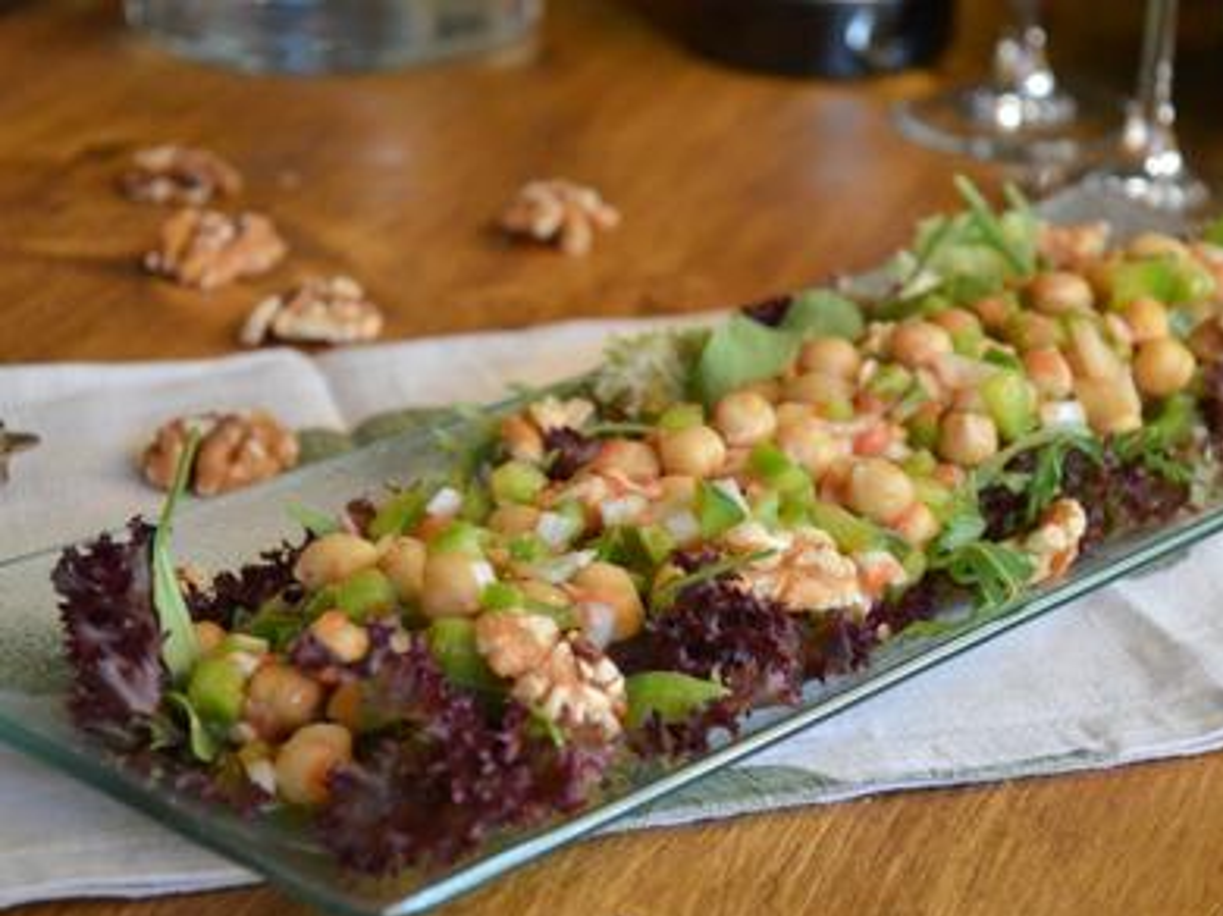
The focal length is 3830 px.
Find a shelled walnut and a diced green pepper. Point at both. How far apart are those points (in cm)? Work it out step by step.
Shelled walnut: pixel (221, 450), depth ≈ 77.3 cm
Diced green pepper: pixel (1158, 280), depth ≈ 78.7 cm
Difference in the image plane ≈ 19.4 cm
Depth difference = 78.7 − 77.3 = 1.4 cm
Total distance = √(difference in the image plane² + depth difference²) = √(19.4² + 1.4²) = 19.5 cm
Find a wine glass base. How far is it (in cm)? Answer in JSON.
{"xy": [992, 127], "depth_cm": 100.6}
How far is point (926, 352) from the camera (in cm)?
74.6
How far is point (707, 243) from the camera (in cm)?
92.0
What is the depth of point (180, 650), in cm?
64.3
